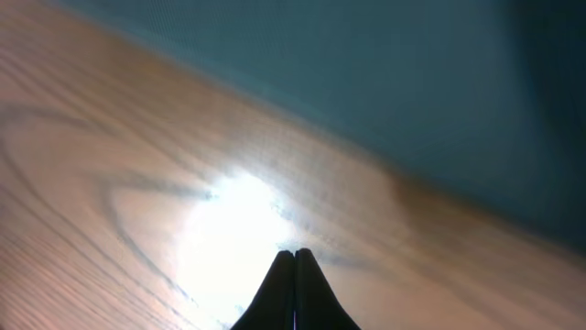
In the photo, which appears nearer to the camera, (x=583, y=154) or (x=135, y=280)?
(x=583, y=154)

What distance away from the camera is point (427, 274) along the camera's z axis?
15.2 centimetres

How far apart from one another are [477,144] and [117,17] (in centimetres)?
22.6

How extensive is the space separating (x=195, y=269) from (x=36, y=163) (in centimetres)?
14.8

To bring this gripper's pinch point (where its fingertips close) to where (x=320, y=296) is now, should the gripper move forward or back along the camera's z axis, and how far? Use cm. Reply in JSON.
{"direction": "back", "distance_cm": 3.1}

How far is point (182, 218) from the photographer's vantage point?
0.188 m

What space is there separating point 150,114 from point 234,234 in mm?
94

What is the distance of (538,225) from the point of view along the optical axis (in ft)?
0.453

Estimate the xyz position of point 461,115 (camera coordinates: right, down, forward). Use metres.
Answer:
(0.083, -0.023, 0.143)

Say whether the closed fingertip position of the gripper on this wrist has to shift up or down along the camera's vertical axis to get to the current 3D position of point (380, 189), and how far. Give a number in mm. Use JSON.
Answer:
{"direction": "up", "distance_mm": 21}

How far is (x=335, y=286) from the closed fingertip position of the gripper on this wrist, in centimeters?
8.2

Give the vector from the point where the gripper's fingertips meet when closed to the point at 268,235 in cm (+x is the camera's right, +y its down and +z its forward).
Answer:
(-1.2, 0.7, 7.9)

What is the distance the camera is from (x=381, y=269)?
158 mm

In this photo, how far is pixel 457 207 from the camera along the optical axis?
0.481 ft

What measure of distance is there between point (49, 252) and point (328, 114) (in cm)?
22.8

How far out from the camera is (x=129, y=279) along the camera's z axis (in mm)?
202

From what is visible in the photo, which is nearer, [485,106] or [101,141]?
[485,106]

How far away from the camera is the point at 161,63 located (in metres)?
0.186

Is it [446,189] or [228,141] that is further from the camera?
[228,141]

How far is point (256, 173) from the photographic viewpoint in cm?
17.4

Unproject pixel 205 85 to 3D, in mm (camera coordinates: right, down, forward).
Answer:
(-51, -47, 179)

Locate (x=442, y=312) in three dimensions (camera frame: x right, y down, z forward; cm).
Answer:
(7.8, 7.6, 15.1)

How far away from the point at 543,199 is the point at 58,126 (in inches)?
11.68

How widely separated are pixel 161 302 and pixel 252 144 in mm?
124

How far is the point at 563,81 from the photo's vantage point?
0.132m
